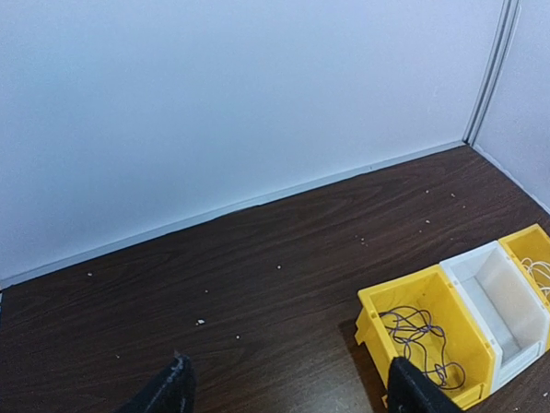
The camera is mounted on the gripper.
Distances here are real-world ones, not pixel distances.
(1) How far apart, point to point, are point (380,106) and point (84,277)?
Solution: about 610 mm
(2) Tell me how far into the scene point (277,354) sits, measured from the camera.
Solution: about 353 mm
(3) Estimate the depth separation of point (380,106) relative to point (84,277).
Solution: about 119 mm
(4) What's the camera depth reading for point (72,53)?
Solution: about 295 mm
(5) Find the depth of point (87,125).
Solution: about 363 mm
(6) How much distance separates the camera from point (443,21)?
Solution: about 468 mm
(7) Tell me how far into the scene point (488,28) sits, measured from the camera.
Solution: about 514 mm
